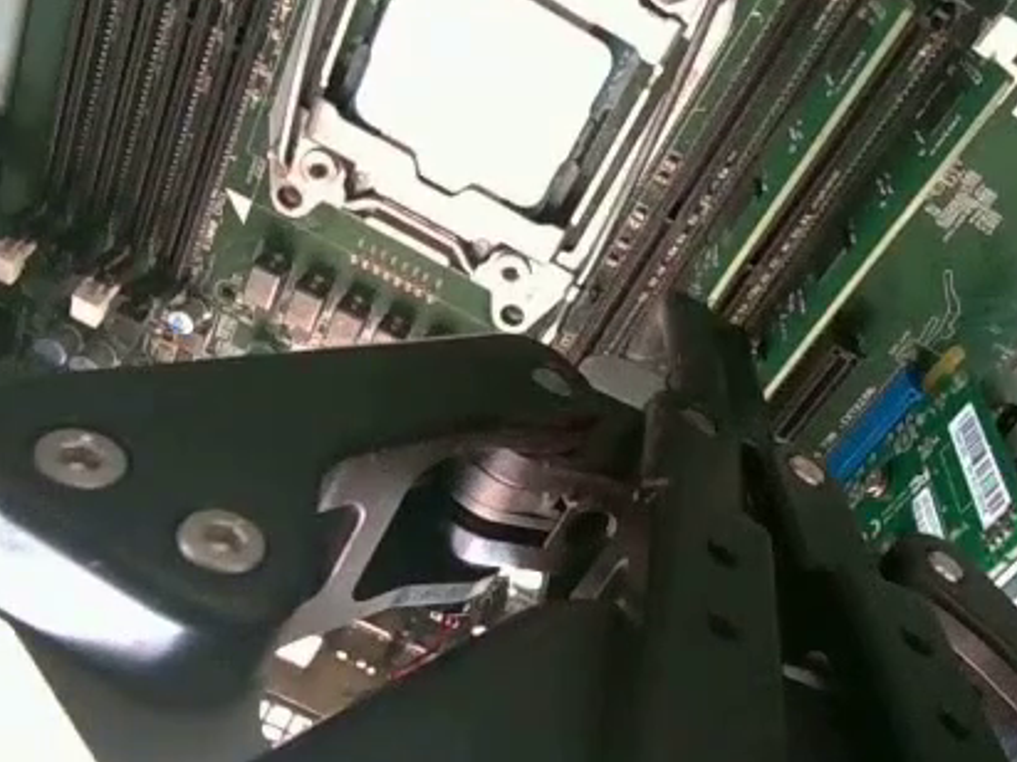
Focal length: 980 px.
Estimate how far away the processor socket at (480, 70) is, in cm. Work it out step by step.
Actual size ≈ 7.8 cm
Opposite edges: (300, 12), (670, 133)
Size in pixels = √((670 - 300)² + (133 - 12)²) = 389 px
Depth = focal length × actual size / size in pixels = 980 × 7.8 / 389 = 19.7 cm
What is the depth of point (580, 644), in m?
0.085
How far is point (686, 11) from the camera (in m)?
0.185
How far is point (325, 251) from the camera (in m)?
0.226
